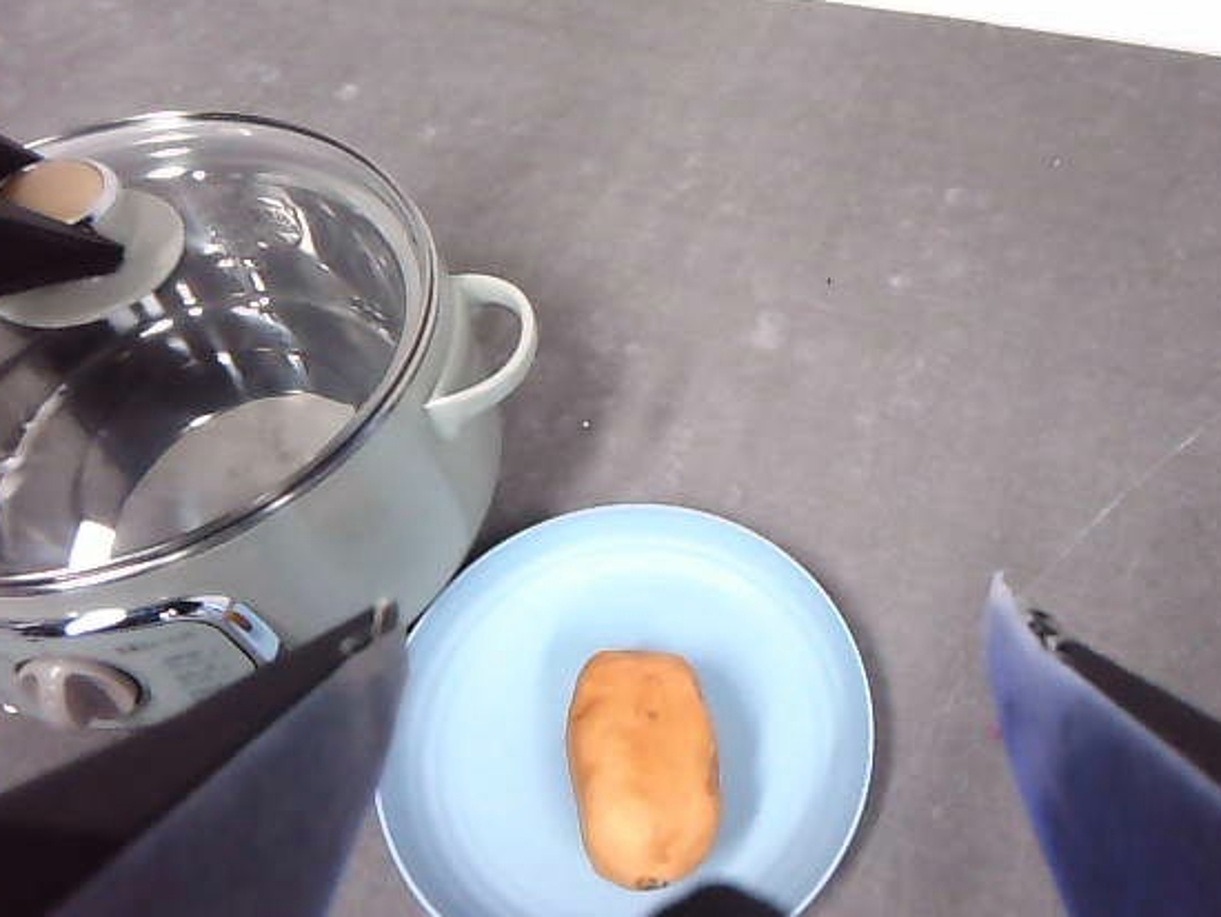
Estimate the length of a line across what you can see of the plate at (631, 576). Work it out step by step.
Real size ≈ 16.8 cm
Edges: (555, 521), (669, 901)
Apparent size = √((669 - 555)² + (901 - 521)²) = 397 px
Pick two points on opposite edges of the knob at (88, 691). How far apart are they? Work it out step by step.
Real size ≈ 4.1 cm
Edges: (23, 691), (140, 691)
Apparent size = 140 - 23 = 117 px
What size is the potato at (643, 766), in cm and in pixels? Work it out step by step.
Real size ≈ 8.4 cm
Edges: (634, 651), (653, 886)
Apparent size = √((653 - 634)² + (886 - 651)²) = 236 px
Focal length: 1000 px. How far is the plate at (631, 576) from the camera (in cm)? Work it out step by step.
Depth = focal length · real size / apparent size = 1000 · 16.8 / 397 = 42.3 cm
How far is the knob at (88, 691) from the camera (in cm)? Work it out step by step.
Depth = focal length · real size / apparent size = 1000 · 4.1 / 117 = 35.0 cm
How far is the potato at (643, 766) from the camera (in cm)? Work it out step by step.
Depth = focal length · real size / apparent size = 1000 · 8.4 / 236 = 35.6 cm
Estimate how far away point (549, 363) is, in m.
0.55
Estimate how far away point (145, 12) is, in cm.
76.9
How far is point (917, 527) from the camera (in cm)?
48.1
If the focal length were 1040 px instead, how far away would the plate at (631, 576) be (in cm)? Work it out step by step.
Depth = focal length · real size / apparent size = 1040 · 16.8 / 397 = 44.0 cm
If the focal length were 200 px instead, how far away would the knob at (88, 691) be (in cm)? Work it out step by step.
Depth = focal length · real size / apparent size = 200 · 4.1 / 117 = 7.0 cm
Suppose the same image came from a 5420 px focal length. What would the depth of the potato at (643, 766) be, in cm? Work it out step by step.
Depth = focal length · real size / apparent size = 5420 · 8.4 / 236 = 192.9 cm
